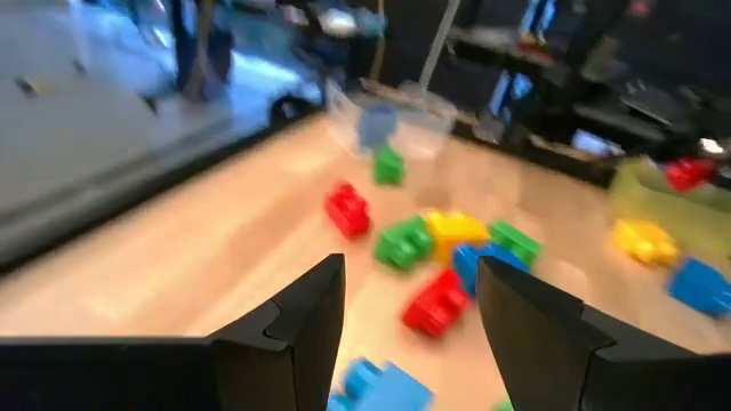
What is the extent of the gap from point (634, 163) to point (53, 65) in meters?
3.534

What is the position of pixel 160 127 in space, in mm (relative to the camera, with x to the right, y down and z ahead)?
(-1287, -508, 2268)

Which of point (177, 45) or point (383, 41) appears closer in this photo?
point (383, 41)

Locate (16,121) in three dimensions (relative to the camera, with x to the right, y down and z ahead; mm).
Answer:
(-1894, -472, 1969)

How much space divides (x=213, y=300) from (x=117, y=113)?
8.311 ft

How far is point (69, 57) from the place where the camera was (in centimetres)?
281.9

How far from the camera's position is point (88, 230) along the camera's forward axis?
0.336 m

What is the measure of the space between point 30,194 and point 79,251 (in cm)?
171.4

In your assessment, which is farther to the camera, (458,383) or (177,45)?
(177,45)

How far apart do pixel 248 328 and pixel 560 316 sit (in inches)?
2.22

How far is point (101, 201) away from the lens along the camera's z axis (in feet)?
1.168

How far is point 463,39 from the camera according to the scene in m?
1.021

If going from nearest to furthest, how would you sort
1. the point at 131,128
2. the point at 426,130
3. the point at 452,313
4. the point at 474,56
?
the point at 452,313
the point at 426,130
the point at 474,56
the point at 131,128

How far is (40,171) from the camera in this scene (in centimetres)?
168.4

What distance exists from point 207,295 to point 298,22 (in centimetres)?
216.2

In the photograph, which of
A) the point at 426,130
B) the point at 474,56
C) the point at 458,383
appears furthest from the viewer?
the point at 474,56

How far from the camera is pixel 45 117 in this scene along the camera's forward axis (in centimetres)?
207.4

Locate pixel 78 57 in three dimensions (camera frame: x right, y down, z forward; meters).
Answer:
(-2.287, -1.195, 2.877)

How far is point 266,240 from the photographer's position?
1.251 feet

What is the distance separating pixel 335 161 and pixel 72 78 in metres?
2.970

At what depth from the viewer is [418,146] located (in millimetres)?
630

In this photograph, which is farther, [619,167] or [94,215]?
[619,167]

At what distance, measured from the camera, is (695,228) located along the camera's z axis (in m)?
0.548
